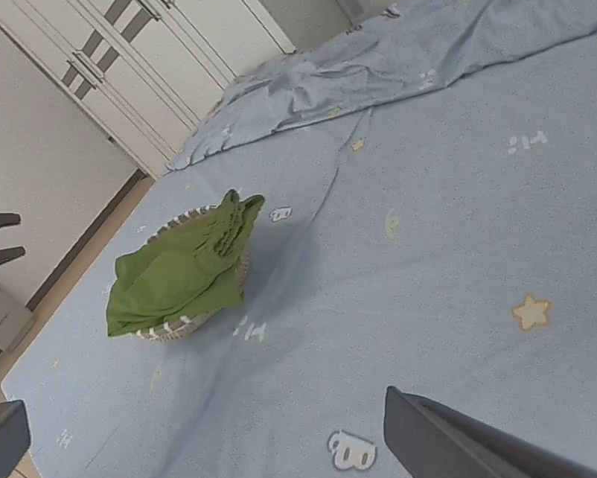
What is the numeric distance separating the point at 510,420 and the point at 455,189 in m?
0.289

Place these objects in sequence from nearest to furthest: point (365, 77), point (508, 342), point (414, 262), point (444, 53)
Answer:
point (508, 342)
point (414, 262)
point (444, 53)
point (365, 77)

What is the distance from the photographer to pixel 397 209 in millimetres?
533

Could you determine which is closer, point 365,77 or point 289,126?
point 365,77

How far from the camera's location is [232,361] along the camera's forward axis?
0.504 metres

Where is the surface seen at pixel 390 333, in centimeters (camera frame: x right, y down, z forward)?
(9.8, 9.8, 40.9)

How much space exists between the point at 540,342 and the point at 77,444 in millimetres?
666

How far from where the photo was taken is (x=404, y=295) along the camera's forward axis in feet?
1.426

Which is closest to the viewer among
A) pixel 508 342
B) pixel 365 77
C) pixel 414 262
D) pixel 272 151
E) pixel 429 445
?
pixel 429 445

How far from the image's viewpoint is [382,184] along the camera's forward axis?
0.590 metres

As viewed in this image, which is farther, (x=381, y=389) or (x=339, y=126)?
(x=339, y=126)

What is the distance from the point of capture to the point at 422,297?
1.369 feet

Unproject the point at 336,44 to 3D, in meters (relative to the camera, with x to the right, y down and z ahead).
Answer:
(0.135, -0.576, 1.101)

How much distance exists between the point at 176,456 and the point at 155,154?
2201 millimetres

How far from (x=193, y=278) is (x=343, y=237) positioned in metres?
0.219

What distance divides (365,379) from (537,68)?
51.5 cm

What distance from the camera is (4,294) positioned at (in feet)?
8.496

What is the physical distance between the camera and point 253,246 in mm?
679

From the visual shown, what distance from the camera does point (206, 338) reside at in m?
0.567

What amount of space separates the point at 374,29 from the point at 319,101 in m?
0.326

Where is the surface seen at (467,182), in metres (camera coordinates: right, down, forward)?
(0.216, -0.068, 0.488)

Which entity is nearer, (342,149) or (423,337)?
(423,337)

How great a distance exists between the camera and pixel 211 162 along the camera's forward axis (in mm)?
1159
